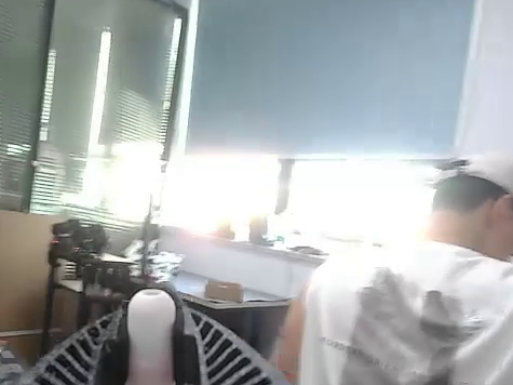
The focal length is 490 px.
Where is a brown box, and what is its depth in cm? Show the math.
Location: (16, 271)
Opposite edges: (13, 330), (28, 213)
Apparent size = √((28 - 13)² + (330 - 213)²) = 118 px
Actual size ≈ 53.4 cm
Depth = focal length · actual size / apparent size = 490 · 53.4 / 118 = 221.7 cm
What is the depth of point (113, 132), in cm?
259.2
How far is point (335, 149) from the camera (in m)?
1.893
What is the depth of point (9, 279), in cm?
220.8
